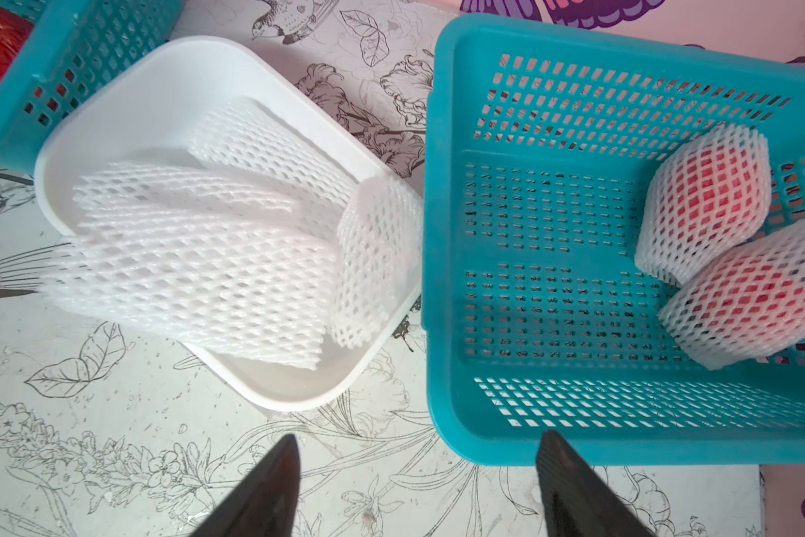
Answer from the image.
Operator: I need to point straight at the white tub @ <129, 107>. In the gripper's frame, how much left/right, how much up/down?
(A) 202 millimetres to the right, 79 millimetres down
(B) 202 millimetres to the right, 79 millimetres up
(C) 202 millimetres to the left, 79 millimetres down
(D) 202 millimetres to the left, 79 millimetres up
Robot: D
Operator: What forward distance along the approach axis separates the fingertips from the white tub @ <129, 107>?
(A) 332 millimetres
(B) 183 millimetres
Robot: B
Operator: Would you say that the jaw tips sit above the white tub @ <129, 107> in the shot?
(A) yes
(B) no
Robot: B
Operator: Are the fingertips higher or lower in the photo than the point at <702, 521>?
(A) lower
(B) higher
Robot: B
